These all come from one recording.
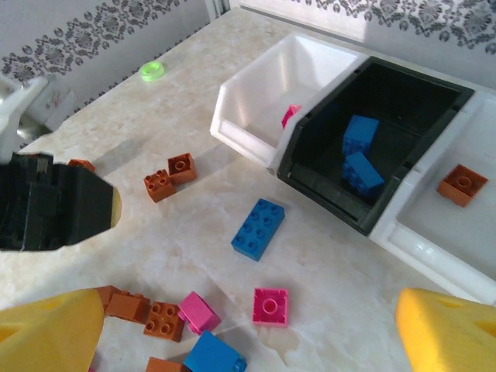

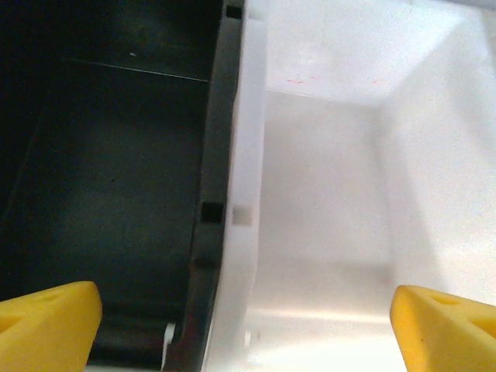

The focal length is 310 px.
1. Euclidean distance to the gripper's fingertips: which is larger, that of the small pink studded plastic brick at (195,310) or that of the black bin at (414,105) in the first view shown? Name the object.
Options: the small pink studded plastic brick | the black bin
the black bin
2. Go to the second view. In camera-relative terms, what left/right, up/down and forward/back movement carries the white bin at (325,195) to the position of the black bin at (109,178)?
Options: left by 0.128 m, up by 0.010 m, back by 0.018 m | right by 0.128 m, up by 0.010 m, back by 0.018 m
left by 0.128 m, up by 0.010 m, back by 0.018 m
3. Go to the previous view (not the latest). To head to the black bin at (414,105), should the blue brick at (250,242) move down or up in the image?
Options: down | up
up
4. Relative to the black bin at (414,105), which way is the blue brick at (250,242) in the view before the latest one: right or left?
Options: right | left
left
